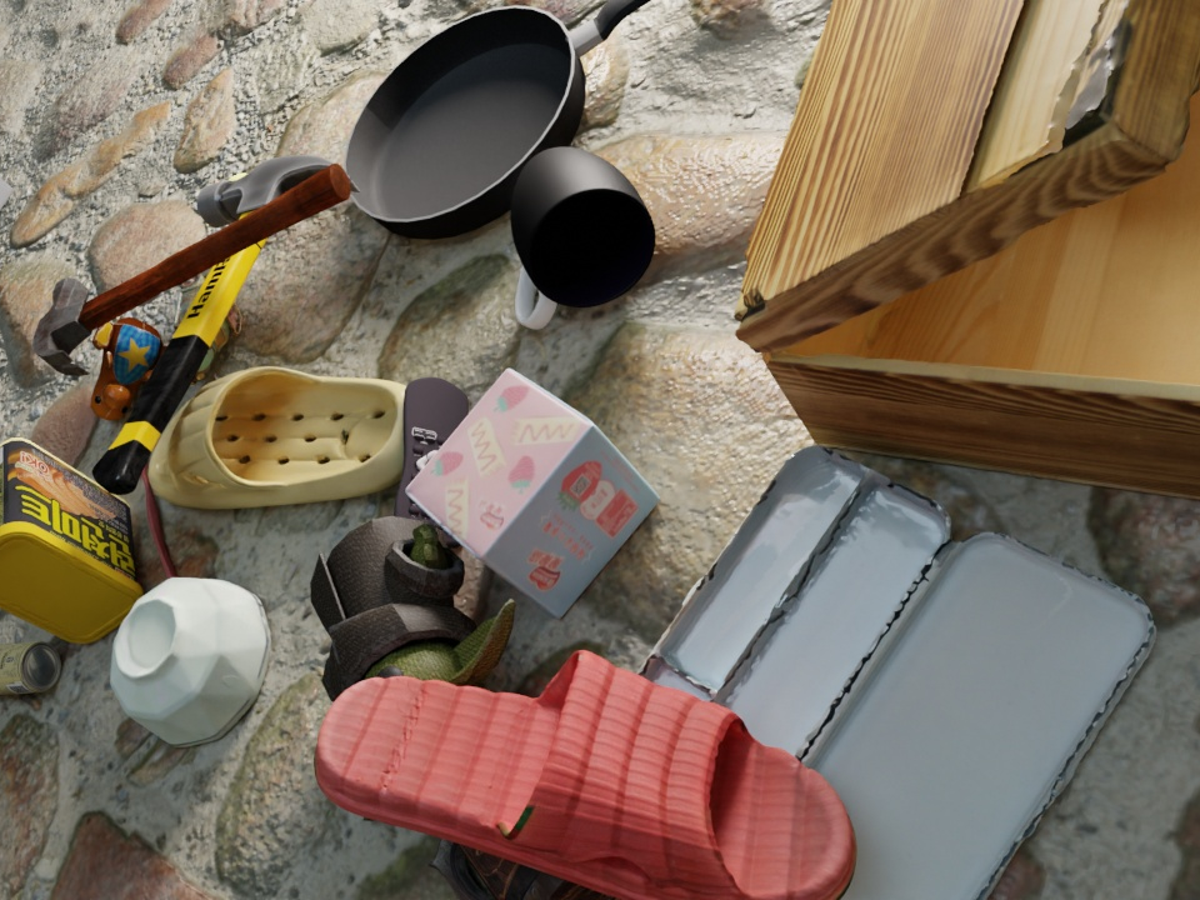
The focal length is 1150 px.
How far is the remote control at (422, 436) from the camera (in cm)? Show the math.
Edge pixels: (440, 378), (418, 519)
Real size across the view ≈ 9.3 cm
Apparent size = √((440 − 418)² + (519 − 378)²) = 143 px
Depth = focal length × real size ÷ apparent size = 1150 × 9.3 ÷ 143 = 74.8 cm
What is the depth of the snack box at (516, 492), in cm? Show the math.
Edge pixels: (457, 425), (612, 558)
Real size across the view ≈ 11.6 cm
Apparent size = √((612 − 457)² + (558 − 425)²) = 204 px
Depth = focal length × real size ÷ apparent size = 1150 × 11.6 ÷ 204 = 65.4 cm
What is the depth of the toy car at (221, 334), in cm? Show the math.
Edge pixels: (198, 287), (209, 375)
Real size across the view ≈ 7.3 cm
Apparent size = √((209 − 198)² + (375 − 287)²) = 89 px
Depth = focal length × real size ÷ apparent size = 1150 × 7.3 ÷ 89 = 94.3 cm
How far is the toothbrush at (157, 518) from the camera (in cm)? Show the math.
Edge pixels: (142, 471), (171, 577)
Real size across the view ≈ 8.6 cm
Apparent size = √((171 − 142)² + (577 − 471)²) = 110 px
Depth = focal length × real size ÷ apparent size = 1150 × 8.6 ÷ 110 = 89.9 cm
